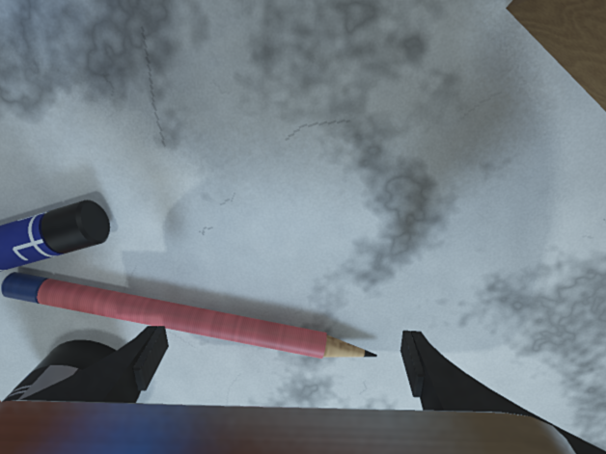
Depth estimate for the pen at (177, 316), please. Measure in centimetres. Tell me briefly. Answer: Measured from the camera, the pen at (177, 316) is 14.2 centimetres away.
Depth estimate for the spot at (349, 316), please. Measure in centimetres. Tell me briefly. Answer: Measured from the camera, the spot at (349, 316) is 14.8 centimetres away.
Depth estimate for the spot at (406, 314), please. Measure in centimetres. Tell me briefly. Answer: Measured from the camera, the spot at (406, 314) is 14.6 centimetres away.
